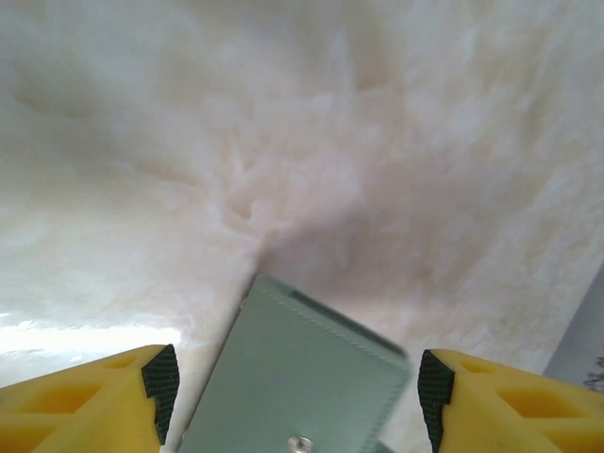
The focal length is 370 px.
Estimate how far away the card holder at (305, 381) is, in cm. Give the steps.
Real size ~ 7.5 cm
Edge pixels: (217, 360), (380, 433)
Apparent size = sqrt((380 - 217)**2 + (433 - 360)**2) = 179 px
Depth = focal length * real size / apparent size = 370 * 7.5 / 179 = 15.5 cm
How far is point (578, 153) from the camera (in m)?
0.32
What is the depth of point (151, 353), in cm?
8.4
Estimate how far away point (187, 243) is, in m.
0.15
